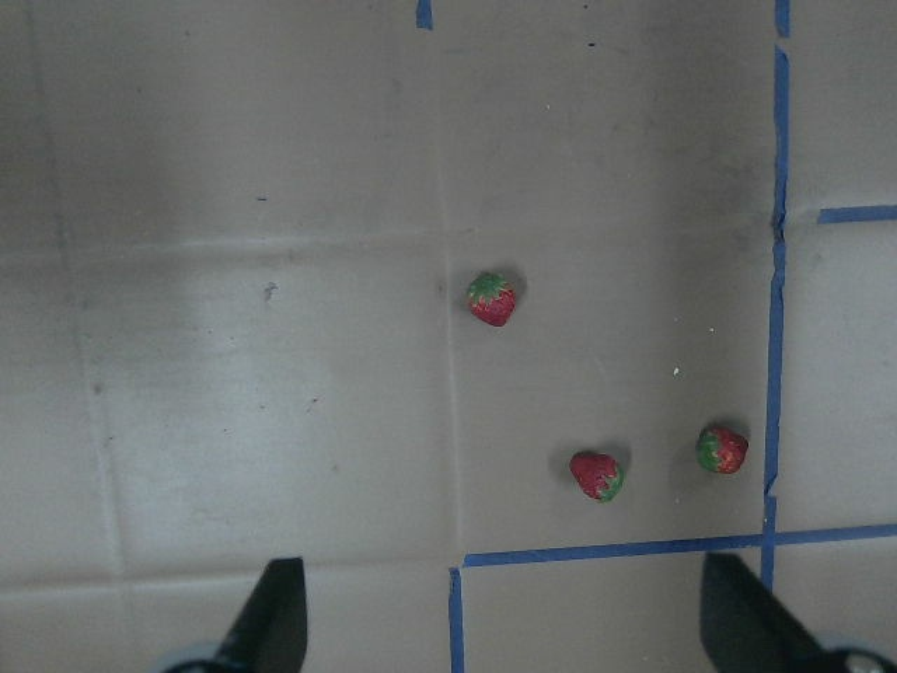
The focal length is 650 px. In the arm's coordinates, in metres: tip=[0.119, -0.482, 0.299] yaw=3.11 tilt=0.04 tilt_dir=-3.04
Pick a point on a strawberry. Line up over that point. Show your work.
Strawberry: at (491, 293)
Going straight down, the gripper lands at: (454, 378)
Gap right in the picture ≈ 0.025 m
Gap up in the picture ≈ 0.060 m
Picture right, in the arm's axes = (cos(yaw), sin(yaw)) = (cos(3.11), sin(3.11)) = (-1.000, 0.032)
Picture up, in the arm's axes = (-sin(yaw), cos(yaw)) = (-0.032, -1.000)
Move = gap right · picture right + gap up · picture up = 0.025 · (-1.000, 0.032) + 0.060 · (-0.032, -1.000) = (-0.027, -0.059) m
New position = tip + move = (0.119, -0.482) + (-0.027, -0.059) = (0.092, -0.541) m
Length of the move = √((-0.027)² + (-0.059)²) = 0.065 m
Lined up to begin with (within 0.02 m)? 0.065 ≥ 0.02, so no
